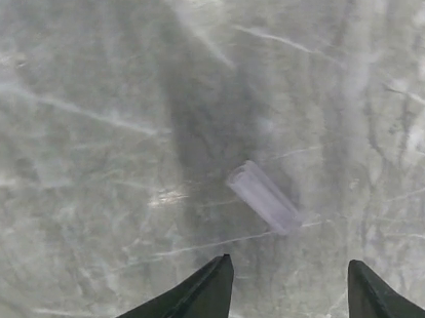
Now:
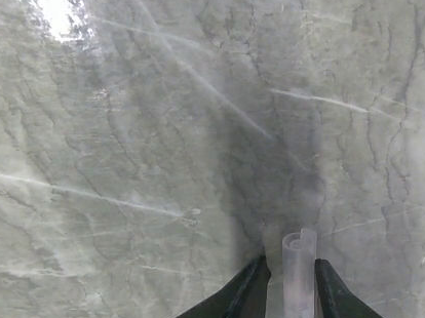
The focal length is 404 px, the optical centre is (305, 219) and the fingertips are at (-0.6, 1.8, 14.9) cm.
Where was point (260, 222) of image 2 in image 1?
[221, 143]
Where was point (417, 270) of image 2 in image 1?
[347, 194]
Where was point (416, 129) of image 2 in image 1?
[348, 71]
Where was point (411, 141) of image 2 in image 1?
[344, 80]
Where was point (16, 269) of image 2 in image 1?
out of view
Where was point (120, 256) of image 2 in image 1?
[96, 170]
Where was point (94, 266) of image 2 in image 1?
[71, 178]
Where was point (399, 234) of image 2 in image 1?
[333, 161]
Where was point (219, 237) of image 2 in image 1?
[185, 156]
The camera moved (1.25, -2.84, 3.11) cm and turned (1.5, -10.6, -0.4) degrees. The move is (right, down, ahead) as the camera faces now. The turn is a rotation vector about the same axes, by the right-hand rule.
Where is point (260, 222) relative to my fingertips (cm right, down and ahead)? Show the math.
In image 1: (221, 143)
Lens distortion: small
Without the rotation = (221, 143) rotated by (-1.5, 10.6, 0.4) degrees = (298, 155)
Shift in y = 155 - 222 = -67 px
Pixels from centre = 155 - 219 = -64 px
Depth = (focal length * move down - pixels from centre * move ahead) / shift = (404 * (-2.84) - (-64) * 3.11) / (-67) = (-1147.36 - (-199.04)) / (-67) = -948.32 / (-67) = 14.2 cm
Right of the camera = (x - centre x) * depth / focal length = (260 - 305) * 14.2 / 404 = -1.6 cm
Down from the camera = (y - centre y) * depth / focal length = (222 - 219) * 14.2 / 404 = 0.1 cm
From the fingertips = (right, down, depth) - fingertips = (-1.6, 0.1, 14.2) - (-0.6, 1.8, 14.9) = (-1.0, -1.7, -0.7) cm
Is that point where the fingertips would close? maybe
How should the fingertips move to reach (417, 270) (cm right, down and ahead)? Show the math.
In image 1: (347, 194)
Lens distortion: small
Without the rotation = (347, 194) rotated by (-1.5, 10.6, 0.4) degrees = (425, 204)
Shift in y = 204 - 270 = -66 px
Pixels from centre = 204 - 219 = -15 px
Depth = (focal length * move down - pixels from centre * move ahead) / shift = (404 * (-2.84) - (-15) * 3.11) / (-66) = (-1147.36 - (-46.65)) / (-66) = -1100.71 / (-66) = 16.7 cm
Right of the camera = (x - centre x) * depth / focal length = (417 - 305) * 16.7 / 404 = 4.6 cm
Down from the camera = (y - centre y) * depth / focal length = (270 - 219) * 16.7 / 404 = 2.1 cm
From the fingertips = (right, down, depth) - fingertips = (4.6, 2.1, 16.7) - (-0.6, 1.8, 14.9) = (5.2, 0.3, 1.8) cm
Is that point where the fingertips would close? no
